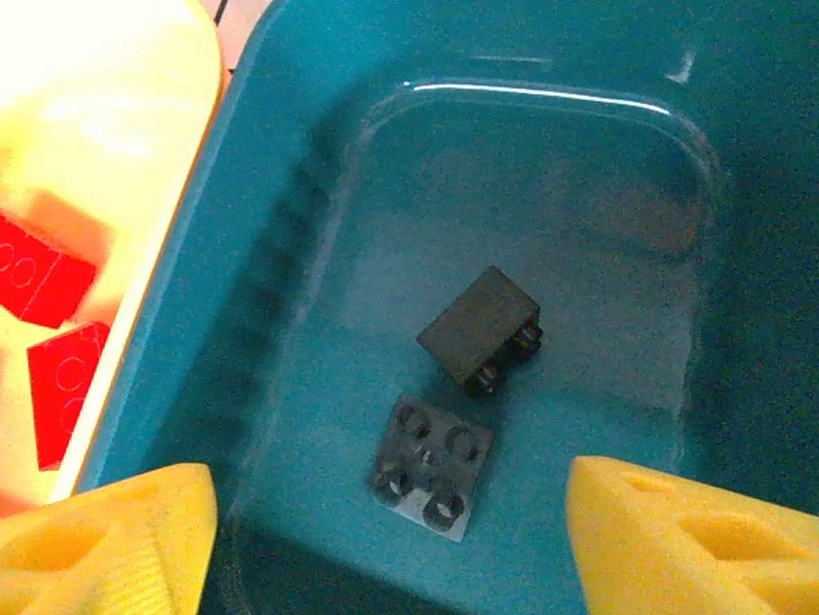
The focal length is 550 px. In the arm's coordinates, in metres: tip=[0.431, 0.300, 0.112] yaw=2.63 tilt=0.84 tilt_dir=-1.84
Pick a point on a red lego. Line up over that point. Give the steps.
Red lego: at (42, 283)
Going straight down, the gripper lands at: (454, 486)
Error right in the image: about -0.160 m
Error up in the image: about 0.078 m
Image right, in the arm's axes = (cos(yaw), sin(yaw)) = (cos(2.63), sin(2.63)) = (-0.872, 0.490)
Image up, in the arm's axes = (-sin(yaw), cos(yaw)) = (-0.490, -0.872)
Move = error right * image right + error up * image up = -0.160 * (-0.872, 0.490) + 0.078 * (-0.490, -0.872) = (0.101, -0.146) m
Target = tip + move = (0.431, 0.300) + (0.101, -0.146) = (0.532, 0.154) m
Length of the move = sqrt(0.101^2 + (-0.146)^2) = 0.178 m
Lined up to begin with (within 0.02 m)? 0.178 >= 0.02, so no
